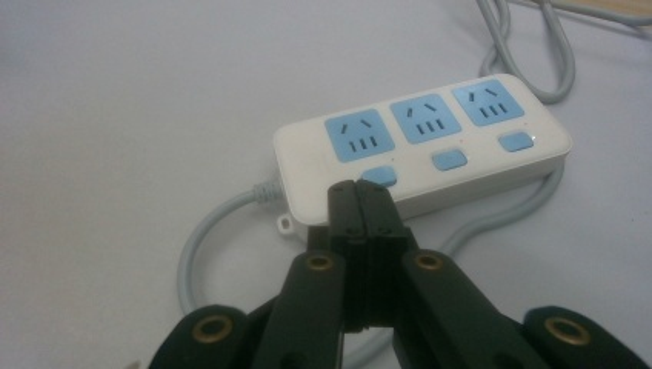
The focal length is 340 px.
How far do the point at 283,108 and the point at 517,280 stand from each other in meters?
0.188

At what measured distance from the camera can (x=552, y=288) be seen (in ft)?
0.575

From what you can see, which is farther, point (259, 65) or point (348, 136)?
point (259, 65)

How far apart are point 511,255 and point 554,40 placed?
0.676ft

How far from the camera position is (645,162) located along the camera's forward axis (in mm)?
214

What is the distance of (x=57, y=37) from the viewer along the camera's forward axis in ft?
1.036

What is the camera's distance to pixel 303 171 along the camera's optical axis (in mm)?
185

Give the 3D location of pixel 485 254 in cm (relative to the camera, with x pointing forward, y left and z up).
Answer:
(18.6, -8.9, -3.9)

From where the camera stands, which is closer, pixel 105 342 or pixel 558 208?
pixel 105 342

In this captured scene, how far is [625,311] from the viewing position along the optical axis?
0.168 meters

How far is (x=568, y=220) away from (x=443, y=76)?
136mm

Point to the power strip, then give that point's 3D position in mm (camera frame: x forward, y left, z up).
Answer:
[431,146], at (190, -60, 21)

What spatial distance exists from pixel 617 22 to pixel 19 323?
18.91 inches

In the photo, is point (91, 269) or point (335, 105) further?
point (335, 105)

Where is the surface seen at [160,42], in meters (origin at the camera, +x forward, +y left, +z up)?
(0.304, 0.151, 0.130)

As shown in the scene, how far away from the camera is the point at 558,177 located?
0.664 feet

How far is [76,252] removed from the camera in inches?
7.80

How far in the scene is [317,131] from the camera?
200 millimetres

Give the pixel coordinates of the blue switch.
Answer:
(380, 176)
